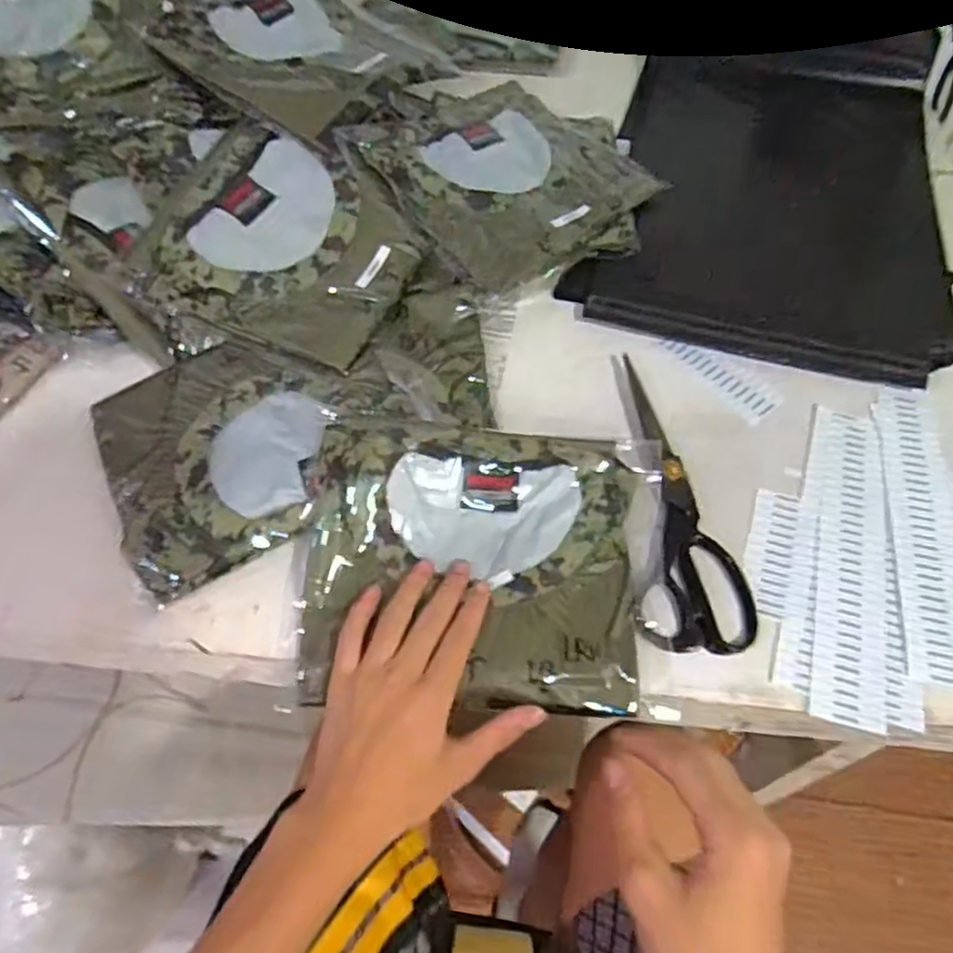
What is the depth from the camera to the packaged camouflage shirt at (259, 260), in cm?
57.3
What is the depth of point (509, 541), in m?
0.457
